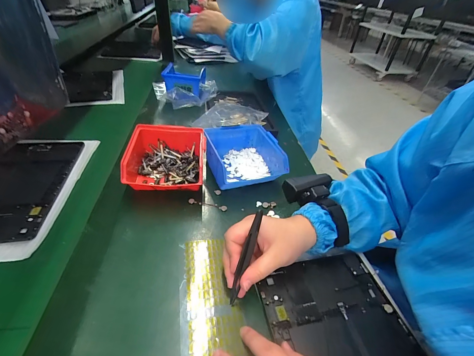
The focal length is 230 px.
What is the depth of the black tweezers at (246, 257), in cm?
26.8
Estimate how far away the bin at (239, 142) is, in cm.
44.3
